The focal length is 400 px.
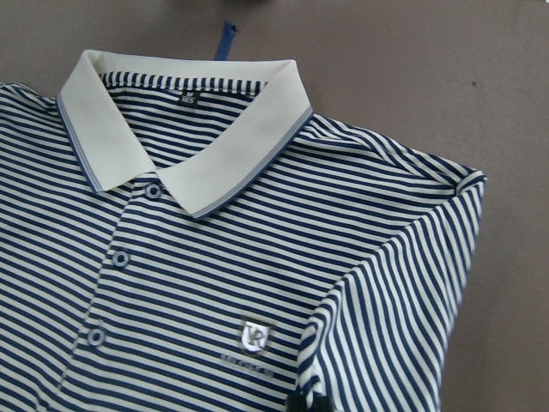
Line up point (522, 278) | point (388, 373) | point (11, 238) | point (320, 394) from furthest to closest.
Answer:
point (11, 238) > point (522, 278) > point (388, 373) > point (320, 394)

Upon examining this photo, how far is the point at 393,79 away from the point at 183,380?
24.2 centimetres

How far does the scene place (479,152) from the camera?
0.261 metres

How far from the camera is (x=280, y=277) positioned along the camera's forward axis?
0.801ft

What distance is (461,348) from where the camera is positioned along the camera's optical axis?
0.738 ft

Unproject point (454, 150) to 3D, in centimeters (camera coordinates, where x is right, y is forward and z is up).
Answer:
(11.8, 26.3, 3.6)

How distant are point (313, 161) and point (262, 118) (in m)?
0.047

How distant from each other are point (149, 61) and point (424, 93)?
0.204 m

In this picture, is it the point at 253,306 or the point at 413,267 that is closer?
the point at 413,267

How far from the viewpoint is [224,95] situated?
0.938 feet

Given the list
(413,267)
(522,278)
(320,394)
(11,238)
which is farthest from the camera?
(11,238)

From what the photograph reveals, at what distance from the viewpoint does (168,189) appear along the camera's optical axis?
267 mm

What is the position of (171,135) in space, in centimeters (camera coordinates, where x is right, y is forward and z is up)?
(-7.7, 29.2, 5.1)

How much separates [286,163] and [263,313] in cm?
10.1

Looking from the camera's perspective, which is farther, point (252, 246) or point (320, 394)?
point (252, 246)

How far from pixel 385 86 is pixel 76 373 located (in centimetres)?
27.5

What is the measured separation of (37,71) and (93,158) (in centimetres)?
11.0

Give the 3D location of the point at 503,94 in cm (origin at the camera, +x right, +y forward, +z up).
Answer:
(15.6, 27.1, 7.5)

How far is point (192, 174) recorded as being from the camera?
0.892 ft

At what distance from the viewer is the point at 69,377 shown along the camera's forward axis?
23.6 cm

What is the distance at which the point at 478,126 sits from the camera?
0.266 m

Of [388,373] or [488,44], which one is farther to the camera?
[488,44]

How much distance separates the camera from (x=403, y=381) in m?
0.189
